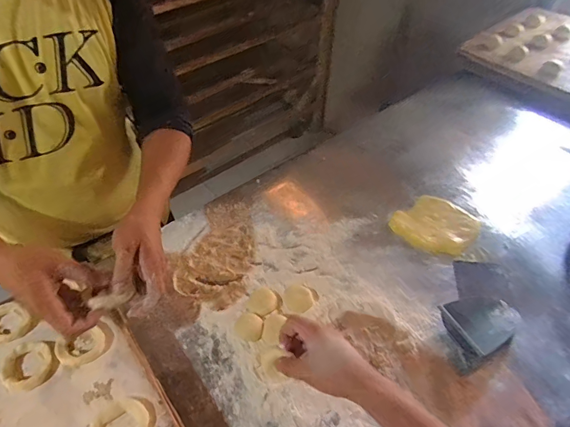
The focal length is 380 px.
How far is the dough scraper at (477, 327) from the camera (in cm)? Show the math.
Opposite edges: (442, 321), (515, 321)
Physical span ≈ 11.0 cm
Apparent span = 515 - 442 = 73 px
Distance from the camera = focal length * physical span / apparent span = 380 * 11.0 / 73 = 57.3 cm
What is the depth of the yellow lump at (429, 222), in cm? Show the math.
Opposite edges: (396, 211), (468, 247)
Physical span ≈ 15.2 cm
Apparent span = sqrt((468 - 396)^2 + (247 - 211)^2) = 80 px
Distance from the camera = focal length * physical span / apparent span = 380 * 15.2 / 80 = 72.2 cm
